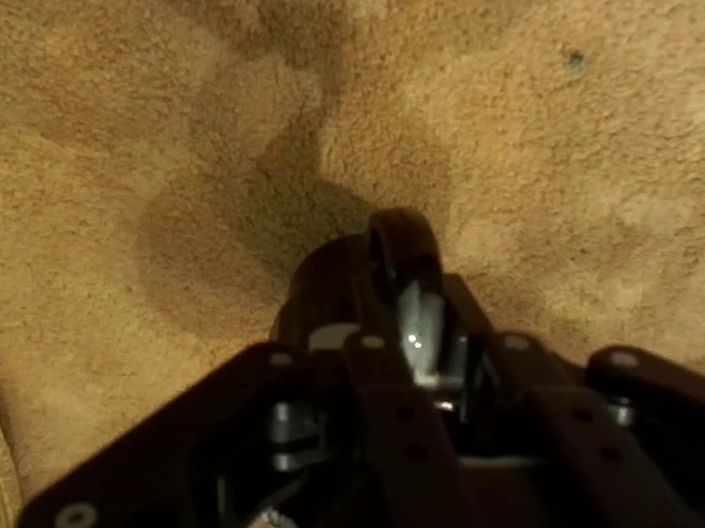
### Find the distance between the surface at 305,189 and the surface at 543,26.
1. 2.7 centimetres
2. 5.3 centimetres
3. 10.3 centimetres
3

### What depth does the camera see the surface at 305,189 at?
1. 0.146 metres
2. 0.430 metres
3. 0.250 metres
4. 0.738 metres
3

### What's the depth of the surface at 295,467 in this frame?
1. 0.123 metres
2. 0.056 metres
1

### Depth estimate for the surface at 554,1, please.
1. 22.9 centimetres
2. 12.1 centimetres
1

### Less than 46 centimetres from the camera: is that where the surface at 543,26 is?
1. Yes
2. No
1

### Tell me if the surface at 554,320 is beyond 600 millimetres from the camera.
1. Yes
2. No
2

